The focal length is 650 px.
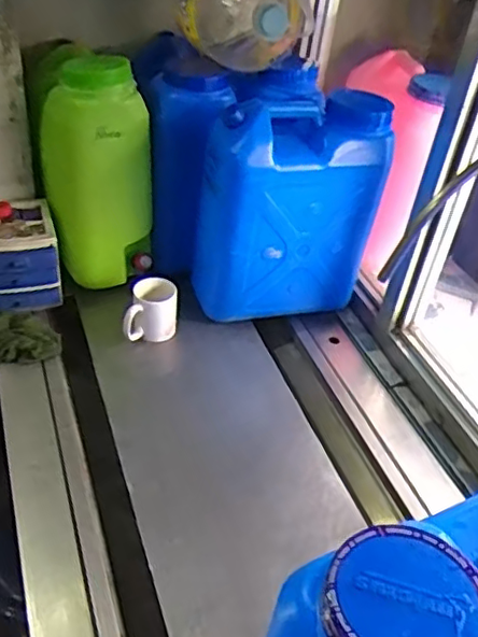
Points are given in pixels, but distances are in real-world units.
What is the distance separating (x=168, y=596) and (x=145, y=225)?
69.5 centimetres

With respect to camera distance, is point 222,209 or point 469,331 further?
point 469,331

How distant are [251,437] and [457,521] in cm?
51.6

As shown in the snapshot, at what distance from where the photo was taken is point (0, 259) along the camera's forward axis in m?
1.153

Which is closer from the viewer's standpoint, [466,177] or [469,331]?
[466,177]

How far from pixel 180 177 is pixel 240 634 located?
80.3cm

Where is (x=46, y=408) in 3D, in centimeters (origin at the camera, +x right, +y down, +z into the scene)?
(-32.5, 15.2, 108.6)

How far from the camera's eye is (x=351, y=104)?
111.1cm

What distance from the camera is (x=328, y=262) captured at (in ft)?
3.998

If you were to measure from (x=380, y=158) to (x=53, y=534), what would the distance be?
82.3 cm

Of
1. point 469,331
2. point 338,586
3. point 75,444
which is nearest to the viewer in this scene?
point 338,586

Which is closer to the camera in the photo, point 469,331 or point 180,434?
point 180,434

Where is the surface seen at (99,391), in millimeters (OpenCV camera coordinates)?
(-258, 134, 1188)

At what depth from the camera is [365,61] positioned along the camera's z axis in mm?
1448

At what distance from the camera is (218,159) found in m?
1.142

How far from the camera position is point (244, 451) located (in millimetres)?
1038

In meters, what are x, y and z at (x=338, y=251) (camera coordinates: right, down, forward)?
(0.185, -0.125, 1.213)

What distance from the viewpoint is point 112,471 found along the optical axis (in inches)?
40.65

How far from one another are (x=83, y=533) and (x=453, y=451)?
611 mm

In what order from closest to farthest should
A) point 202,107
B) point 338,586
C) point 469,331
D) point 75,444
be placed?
point 338,586
point 75,444
point 202,107
point 469,331

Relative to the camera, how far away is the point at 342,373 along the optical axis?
1.238 metres

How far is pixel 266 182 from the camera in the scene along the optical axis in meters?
1.068

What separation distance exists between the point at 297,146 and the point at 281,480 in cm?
56.2
